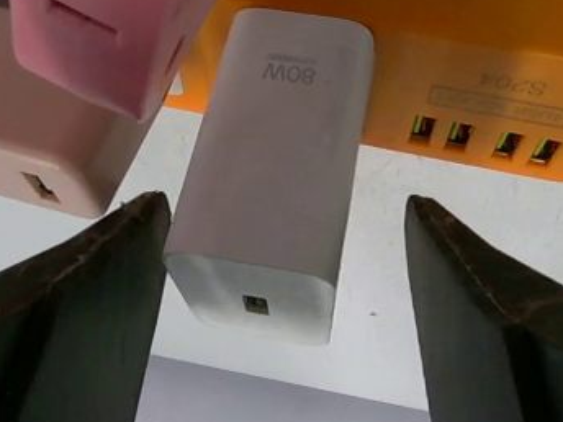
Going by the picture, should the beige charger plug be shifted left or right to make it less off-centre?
Right.

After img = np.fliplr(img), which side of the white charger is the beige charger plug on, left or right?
Right.

